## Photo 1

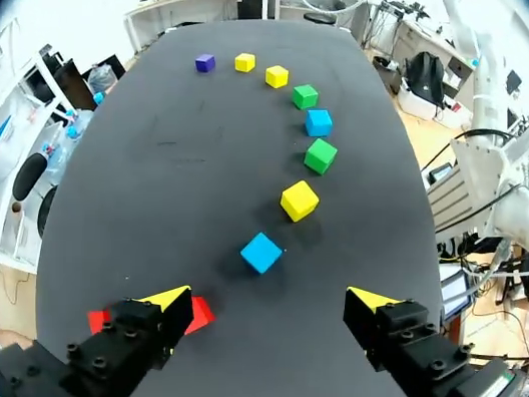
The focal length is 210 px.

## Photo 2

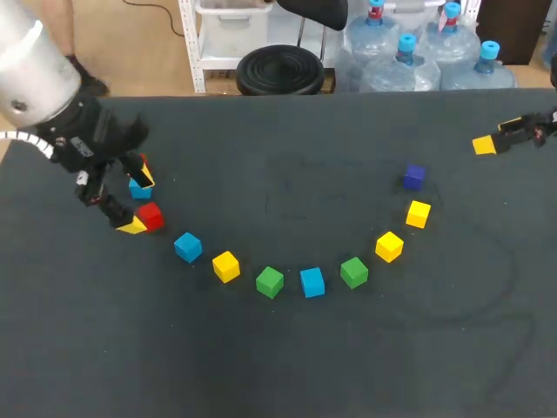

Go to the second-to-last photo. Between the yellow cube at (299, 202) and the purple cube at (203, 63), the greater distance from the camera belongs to the purple cube.
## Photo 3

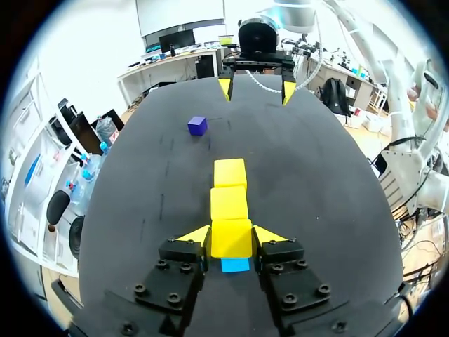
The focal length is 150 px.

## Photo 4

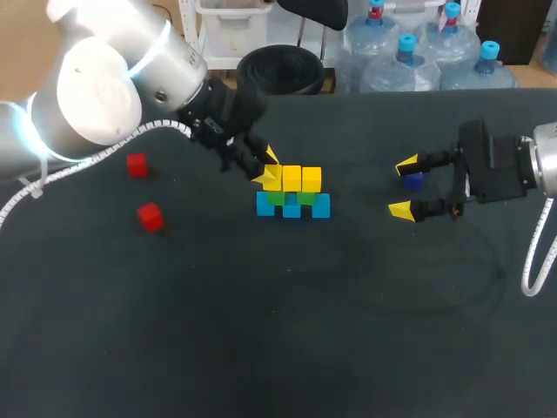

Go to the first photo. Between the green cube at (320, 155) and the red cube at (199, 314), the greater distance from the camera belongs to the green cube.
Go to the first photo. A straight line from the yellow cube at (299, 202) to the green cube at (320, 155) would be 71 millimeters long.
